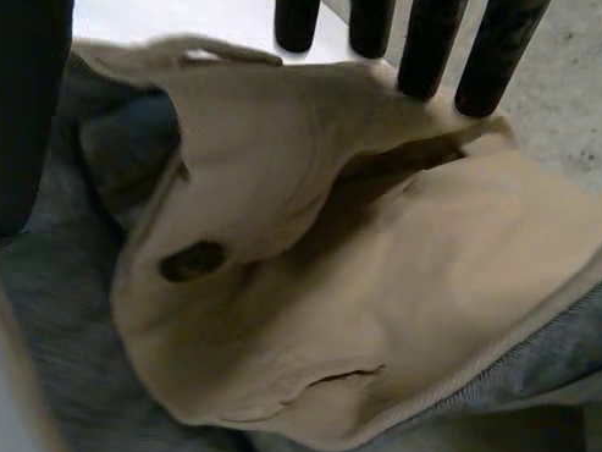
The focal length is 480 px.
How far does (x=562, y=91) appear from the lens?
547 mm

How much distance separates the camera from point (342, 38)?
1.872ft

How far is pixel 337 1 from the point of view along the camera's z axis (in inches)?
25.60

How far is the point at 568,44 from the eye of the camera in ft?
1.748

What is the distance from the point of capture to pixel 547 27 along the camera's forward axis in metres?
0.538
